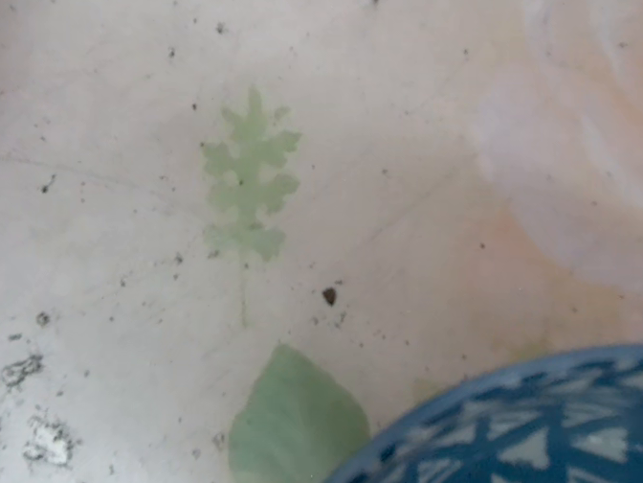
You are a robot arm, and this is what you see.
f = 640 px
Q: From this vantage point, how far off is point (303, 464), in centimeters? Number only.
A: 14.0
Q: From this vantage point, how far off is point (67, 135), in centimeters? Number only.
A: 14.1
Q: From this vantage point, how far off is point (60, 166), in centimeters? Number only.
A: 14.1
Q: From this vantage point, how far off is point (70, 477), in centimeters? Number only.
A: 14.0
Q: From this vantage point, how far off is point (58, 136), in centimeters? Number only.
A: 14.1
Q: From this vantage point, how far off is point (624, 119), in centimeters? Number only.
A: 14.1
